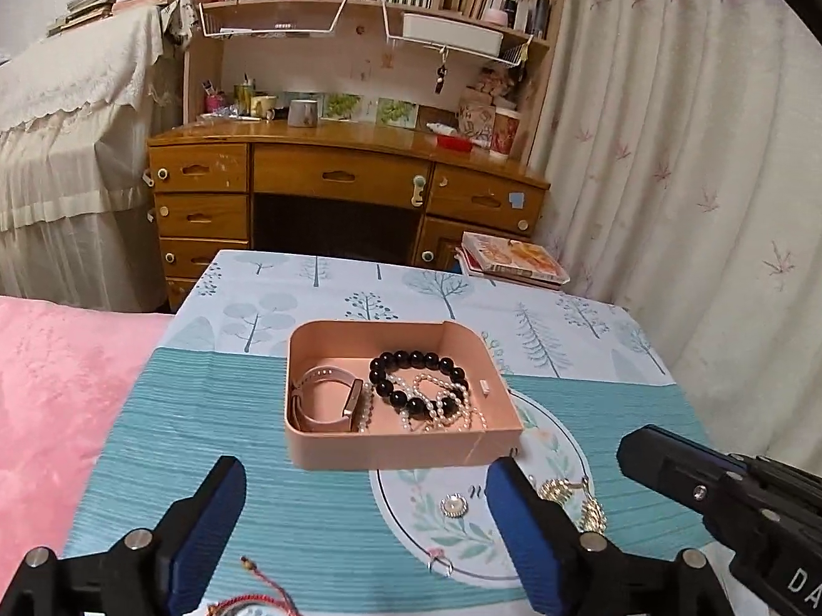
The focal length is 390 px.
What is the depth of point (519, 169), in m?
0.988
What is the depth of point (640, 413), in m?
0.366
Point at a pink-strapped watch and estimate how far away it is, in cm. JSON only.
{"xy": [355, 417], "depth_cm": 31.8}
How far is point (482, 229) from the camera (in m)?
1.036
